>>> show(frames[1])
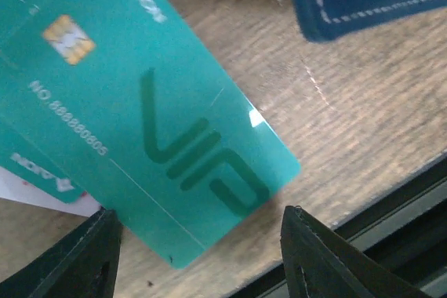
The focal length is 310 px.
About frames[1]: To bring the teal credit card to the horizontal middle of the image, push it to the right.
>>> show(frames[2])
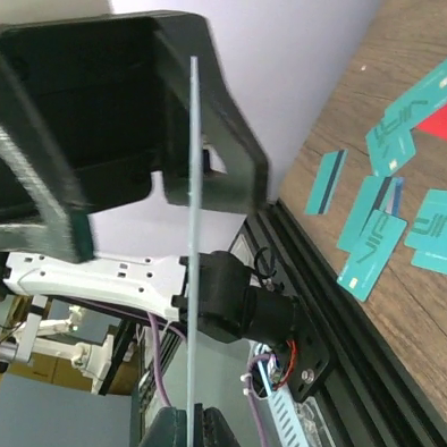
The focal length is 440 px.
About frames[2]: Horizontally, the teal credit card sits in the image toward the right.
